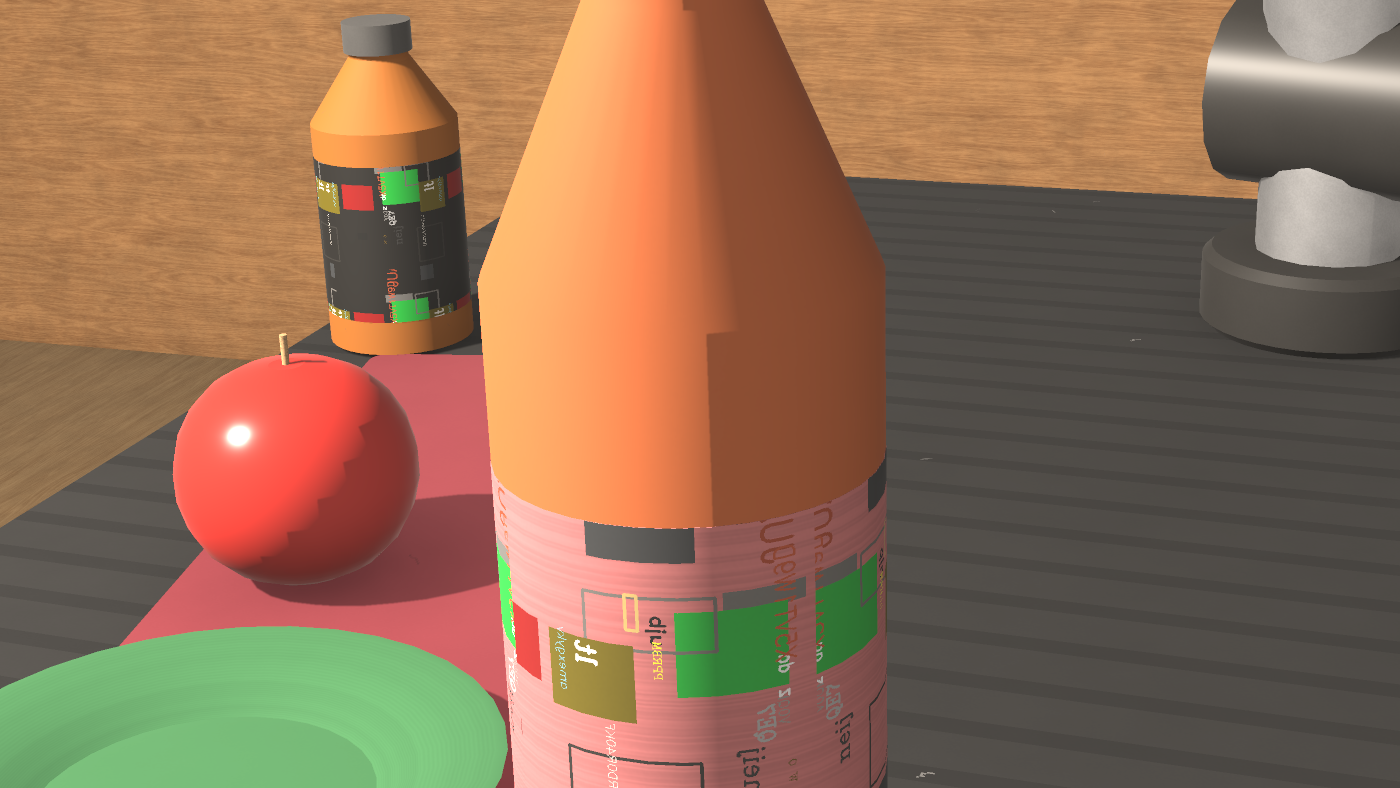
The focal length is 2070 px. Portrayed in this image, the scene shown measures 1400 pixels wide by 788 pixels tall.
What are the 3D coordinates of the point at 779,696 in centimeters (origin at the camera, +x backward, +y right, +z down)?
(-37.9, 1.5, 5.5)

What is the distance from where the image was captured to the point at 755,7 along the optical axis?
0.363 meters

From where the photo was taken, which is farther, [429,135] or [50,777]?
[429,135]

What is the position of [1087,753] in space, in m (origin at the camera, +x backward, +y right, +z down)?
(-0.582, 0.109, 0.101)

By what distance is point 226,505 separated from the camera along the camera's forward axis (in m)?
0.660

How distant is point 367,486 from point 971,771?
8.59 inches

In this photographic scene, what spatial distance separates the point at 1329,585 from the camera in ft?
2.219

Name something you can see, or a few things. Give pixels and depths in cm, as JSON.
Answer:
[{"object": "bottle", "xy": [390, 198], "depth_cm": 89.4}]

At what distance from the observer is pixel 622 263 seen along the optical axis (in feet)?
1.159

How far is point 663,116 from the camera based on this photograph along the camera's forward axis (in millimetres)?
353

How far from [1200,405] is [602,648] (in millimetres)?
508

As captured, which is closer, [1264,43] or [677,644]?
[677,644]

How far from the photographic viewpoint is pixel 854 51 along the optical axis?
10.589ft

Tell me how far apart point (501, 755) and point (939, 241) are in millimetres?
565

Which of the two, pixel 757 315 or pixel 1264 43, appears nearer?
pixel 757 315

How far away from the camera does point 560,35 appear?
11.065 ft

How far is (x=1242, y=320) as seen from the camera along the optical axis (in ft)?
2.926

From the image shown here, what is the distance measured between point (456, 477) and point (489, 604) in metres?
0.112
